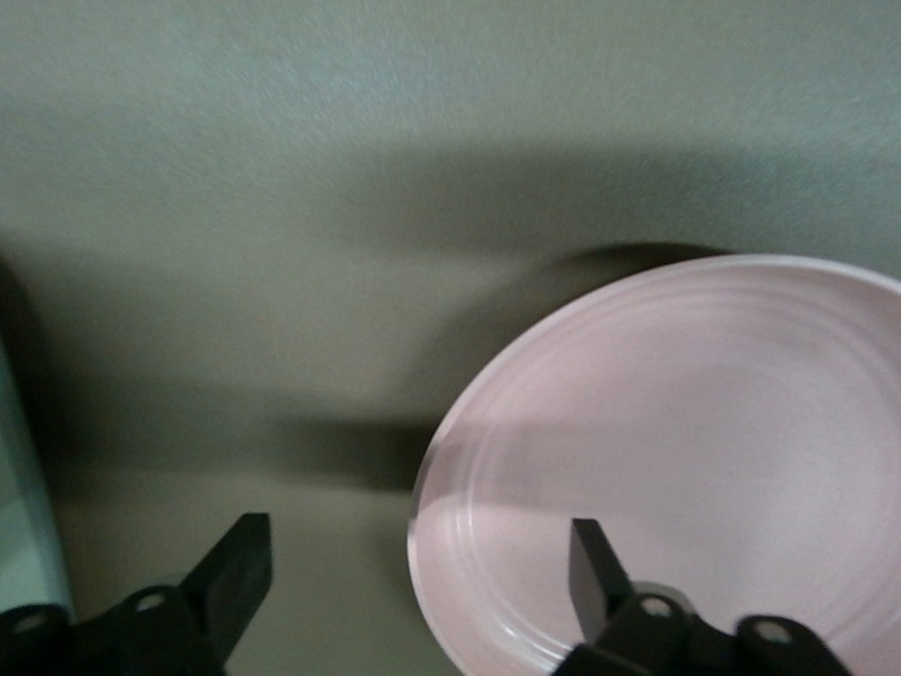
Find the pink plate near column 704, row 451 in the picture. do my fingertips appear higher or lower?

lower

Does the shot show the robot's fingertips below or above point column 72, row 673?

above

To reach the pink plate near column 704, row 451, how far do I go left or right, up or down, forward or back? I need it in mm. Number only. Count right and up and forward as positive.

99, 22, 30

